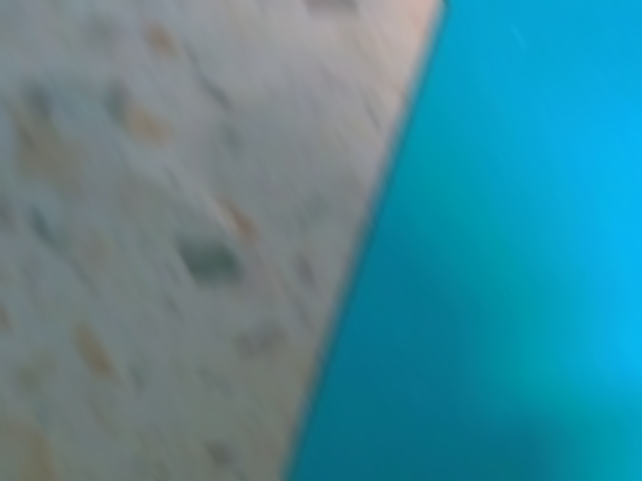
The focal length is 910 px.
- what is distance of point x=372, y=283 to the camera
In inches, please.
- 2.6 inches
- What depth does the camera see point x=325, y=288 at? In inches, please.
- 2.5 inches
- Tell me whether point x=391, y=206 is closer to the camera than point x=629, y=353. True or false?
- True
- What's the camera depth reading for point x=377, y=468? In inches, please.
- 2.9 inches
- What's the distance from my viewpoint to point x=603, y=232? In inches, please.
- 3.1 inches
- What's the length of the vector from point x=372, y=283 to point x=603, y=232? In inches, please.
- 1.0 inches
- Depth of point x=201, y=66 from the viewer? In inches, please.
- 2.2 inches
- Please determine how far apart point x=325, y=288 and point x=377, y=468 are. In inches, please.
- 0.7 inches
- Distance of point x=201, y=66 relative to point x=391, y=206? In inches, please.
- 0.7 inches
